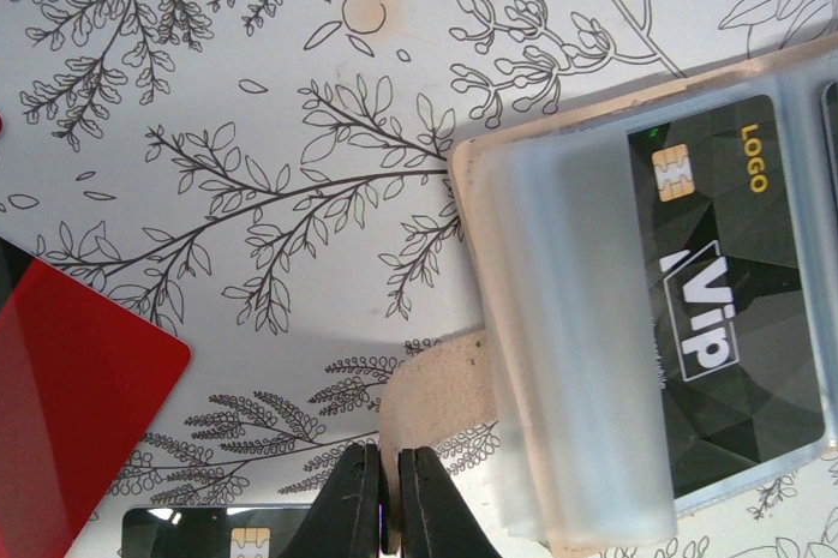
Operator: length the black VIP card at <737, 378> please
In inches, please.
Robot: approx. 3.3 inches
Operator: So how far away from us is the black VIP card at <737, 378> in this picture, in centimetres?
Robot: approx. 11.9 centimetres
